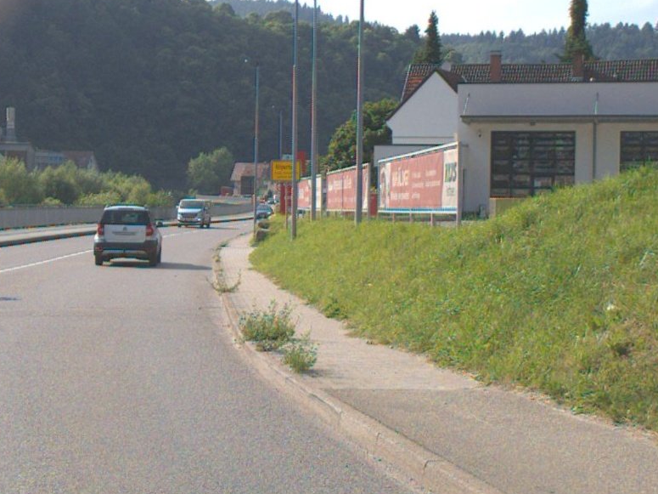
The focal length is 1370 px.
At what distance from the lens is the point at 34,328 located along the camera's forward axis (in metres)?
18.4

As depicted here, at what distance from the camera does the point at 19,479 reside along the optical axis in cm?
797

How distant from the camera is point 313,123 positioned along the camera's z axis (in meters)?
38.6

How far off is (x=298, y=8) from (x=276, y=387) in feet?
78.5

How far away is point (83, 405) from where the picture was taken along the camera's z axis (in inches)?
437

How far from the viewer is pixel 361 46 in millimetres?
28616

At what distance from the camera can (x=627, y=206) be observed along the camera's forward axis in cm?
1537

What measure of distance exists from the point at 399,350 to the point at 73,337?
4812mm

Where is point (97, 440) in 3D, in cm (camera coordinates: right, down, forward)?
(-159, 127, 933)

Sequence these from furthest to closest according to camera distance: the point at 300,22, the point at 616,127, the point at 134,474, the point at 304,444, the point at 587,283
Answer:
1. the point at 616,127
2. the point at 300,22
3. the point at 587,283
4. the point at 304,444
5. the point at 134,474

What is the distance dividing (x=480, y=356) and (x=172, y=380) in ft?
9.37

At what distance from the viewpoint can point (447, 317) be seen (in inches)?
578

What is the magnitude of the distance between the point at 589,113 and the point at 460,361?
55.3 metres

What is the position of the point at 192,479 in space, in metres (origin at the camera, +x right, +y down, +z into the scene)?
(-0.80, 1.30, 8.05)

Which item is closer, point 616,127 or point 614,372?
point 614,372

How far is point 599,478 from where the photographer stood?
7.52 metres

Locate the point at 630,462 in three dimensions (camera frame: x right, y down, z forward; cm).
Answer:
(167, 114, 793)

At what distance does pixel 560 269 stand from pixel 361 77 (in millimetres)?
15715

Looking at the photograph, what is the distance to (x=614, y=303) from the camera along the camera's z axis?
12018 millimetres

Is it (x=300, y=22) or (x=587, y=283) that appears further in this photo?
(x=300, y=22)

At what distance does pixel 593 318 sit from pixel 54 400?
453cm

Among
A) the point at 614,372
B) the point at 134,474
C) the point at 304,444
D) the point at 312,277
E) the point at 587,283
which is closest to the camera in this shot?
the point at 134,474

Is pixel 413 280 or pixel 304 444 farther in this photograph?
pixel 413 280
